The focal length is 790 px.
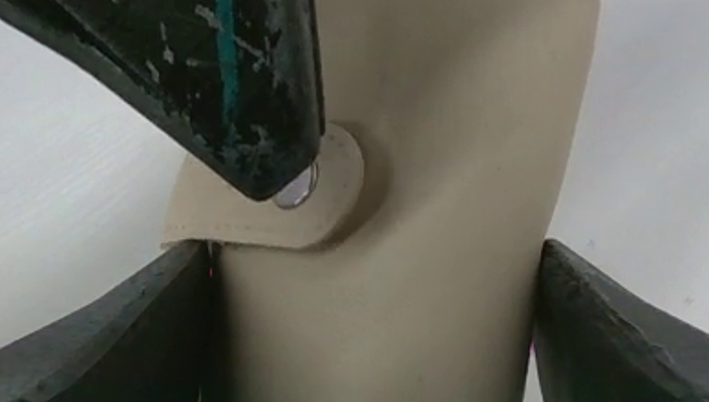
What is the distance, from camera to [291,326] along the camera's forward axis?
127mm

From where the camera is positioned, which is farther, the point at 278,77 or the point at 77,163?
the point at 77,163

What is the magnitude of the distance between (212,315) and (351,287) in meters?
0.029

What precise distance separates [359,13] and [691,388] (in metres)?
0.082

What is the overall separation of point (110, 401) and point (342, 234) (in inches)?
1.76

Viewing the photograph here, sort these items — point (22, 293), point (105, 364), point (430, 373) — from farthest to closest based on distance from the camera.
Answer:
point (22, 293) → point (430, 373) → point (105, 364)

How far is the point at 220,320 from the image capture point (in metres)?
0.136

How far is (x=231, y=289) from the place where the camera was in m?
0.135

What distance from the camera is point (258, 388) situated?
12.9cm

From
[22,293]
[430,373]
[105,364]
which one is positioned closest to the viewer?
[105,364]

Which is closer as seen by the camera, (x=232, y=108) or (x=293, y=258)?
(x=232, y=108)

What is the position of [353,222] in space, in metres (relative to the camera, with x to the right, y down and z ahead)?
(0.000, 0.003, 0.125)

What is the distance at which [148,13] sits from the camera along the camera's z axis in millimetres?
89

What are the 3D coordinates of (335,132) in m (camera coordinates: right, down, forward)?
(-0.003, -0.011, 0.127)

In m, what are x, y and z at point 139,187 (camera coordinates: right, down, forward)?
(-0.094, -0.006, 0.351)

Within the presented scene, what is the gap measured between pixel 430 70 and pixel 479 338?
0.044 metres

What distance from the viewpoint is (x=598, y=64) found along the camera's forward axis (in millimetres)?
345

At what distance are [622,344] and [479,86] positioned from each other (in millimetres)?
51

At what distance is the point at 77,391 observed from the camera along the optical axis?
0.084 meters

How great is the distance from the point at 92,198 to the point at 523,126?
0.264m

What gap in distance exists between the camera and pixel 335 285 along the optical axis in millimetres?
125

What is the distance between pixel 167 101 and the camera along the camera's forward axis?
0.314 feet

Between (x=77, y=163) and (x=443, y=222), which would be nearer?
(x=443, y=222)
